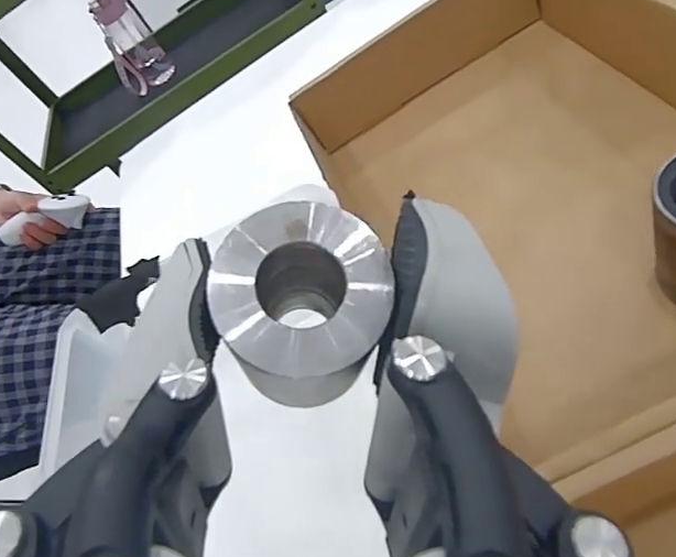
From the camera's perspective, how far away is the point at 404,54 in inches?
15.66

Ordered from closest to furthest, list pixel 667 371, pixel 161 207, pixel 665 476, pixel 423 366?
pixel 423 366, pixel 665 476, pixel 667 371, pixel 161 207

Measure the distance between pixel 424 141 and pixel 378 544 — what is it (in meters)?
0.274

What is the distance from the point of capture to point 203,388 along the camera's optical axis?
8.7 cm

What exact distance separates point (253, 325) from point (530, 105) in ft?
1.091

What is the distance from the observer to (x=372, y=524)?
0.280 m

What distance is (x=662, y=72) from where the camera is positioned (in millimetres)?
304

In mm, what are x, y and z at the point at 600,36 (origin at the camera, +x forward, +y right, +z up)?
(343, 177, 163)

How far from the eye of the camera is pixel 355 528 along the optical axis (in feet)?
0.928

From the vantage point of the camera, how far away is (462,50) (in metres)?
0.409

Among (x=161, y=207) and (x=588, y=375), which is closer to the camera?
(x=588, y=375)

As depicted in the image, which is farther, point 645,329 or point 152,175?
point 152,175

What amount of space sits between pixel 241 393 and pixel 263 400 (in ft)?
0.063

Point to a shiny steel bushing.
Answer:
(300,302)

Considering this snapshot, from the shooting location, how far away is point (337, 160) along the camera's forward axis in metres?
0.434

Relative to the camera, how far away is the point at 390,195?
387mm

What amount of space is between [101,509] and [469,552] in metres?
0.047

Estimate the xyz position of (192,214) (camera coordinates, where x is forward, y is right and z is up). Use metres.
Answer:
(0.497, -0.144, 0.062)
